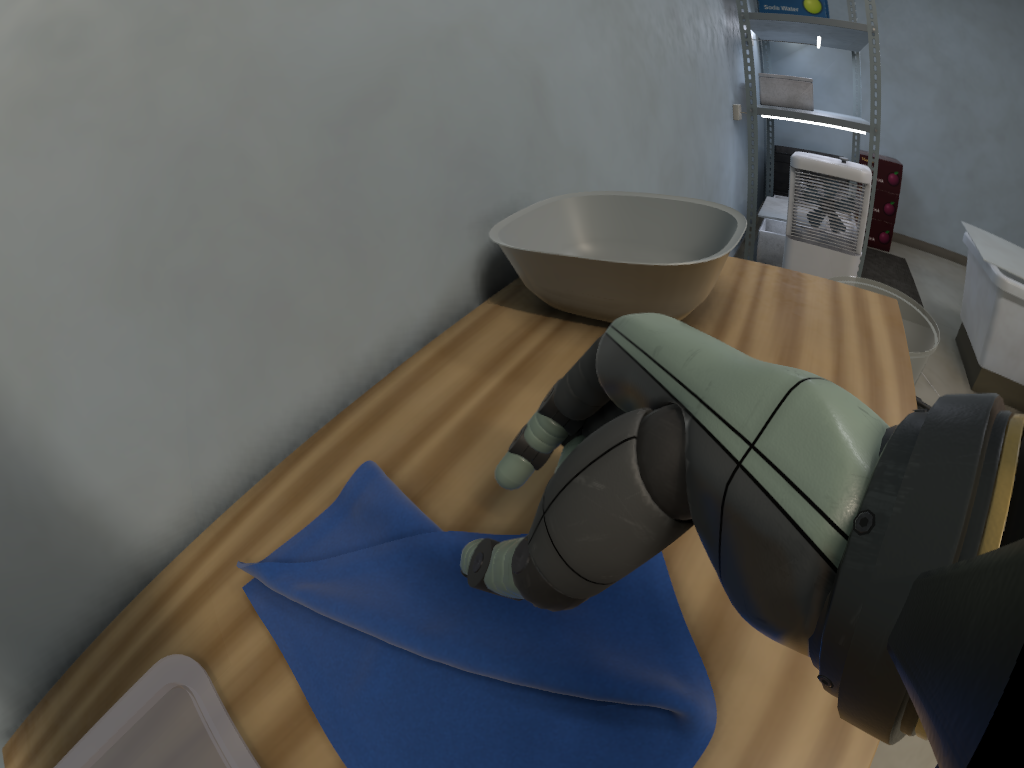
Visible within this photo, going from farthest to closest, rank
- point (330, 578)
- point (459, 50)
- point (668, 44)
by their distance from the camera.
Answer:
1. point (668, 44)
2. point (459, 50)
3. point (330, 578)

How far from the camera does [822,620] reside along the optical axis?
47 millimetres

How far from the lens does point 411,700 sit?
19.0cm

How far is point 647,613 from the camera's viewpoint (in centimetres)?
21.1

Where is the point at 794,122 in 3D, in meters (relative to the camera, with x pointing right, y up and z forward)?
(2.101, 1.945, 2.154)

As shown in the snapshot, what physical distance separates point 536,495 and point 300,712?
23.4cm

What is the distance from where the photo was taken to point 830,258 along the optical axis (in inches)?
49.75

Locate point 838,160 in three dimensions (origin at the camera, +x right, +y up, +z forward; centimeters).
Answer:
(128.1, 87.7, 110.6)

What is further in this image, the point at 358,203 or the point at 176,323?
the point at 358,203

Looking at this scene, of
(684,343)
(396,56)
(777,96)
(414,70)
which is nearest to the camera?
(684,343)

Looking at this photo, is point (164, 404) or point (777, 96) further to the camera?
point (777, 96)

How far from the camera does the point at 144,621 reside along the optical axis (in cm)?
23.5

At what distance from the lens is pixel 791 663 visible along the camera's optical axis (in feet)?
0.533

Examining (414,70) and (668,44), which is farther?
(668,44)

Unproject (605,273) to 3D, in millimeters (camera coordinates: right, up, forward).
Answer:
(89, 106, 381)

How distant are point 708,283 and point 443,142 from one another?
13.58 inches

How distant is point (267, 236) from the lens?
12.68 inches

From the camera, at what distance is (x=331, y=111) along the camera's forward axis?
0.322 m

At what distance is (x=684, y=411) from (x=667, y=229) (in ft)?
1.690

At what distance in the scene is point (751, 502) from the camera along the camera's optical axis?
2.40 inches

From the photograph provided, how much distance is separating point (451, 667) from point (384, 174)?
0.451 metres

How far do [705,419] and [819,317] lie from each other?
0.467 metres

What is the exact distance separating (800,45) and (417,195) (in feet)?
10.910
